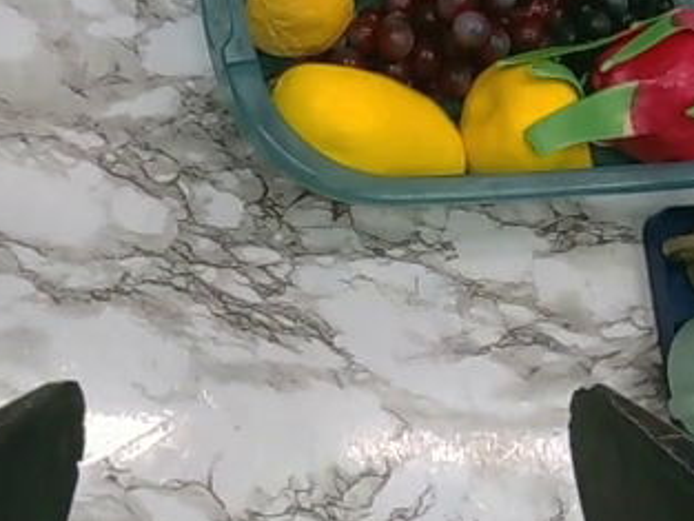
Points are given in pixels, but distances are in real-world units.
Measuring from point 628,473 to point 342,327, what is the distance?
1.196 feet

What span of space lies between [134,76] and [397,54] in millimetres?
148

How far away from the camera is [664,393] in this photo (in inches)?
20.20

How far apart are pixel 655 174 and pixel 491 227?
103mm

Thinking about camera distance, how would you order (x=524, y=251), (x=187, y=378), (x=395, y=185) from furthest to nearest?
(x=524, y=251) > (x=187, y=378) > (x=395, y=185)

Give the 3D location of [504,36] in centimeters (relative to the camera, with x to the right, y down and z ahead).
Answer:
(8.8, -12.5, 48.8)

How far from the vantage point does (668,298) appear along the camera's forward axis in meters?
0.52

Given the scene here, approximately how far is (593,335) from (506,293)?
59mm

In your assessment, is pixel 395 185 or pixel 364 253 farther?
pixel 364 253

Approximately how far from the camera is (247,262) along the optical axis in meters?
0.48

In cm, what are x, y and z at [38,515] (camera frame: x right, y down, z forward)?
(-4.6, 3.8, 12.9)

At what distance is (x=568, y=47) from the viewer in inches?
19.25

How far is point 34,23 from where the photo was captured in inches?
19.10

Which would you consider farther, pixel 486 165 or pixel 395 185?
pixel 486 165

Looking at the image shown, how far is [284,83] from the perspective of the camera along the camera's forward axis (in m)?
0.44

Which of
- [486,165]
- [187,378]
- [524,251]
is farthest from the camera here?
[524,251]

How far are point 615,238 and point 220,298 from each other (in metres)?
0.25

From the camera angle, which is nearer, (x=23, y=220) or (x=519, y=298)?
(x=23, y=220)

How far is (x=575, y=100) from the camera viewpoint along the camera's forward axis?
0.47 m

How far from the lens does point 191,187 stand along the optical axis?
0.48 m

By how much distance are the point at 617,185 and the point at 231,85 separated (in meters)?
0.20

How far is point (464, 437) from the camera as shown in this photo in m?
0.48

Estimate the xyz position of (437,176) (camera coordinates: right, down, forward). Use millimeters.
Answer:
(44, -40, 422)
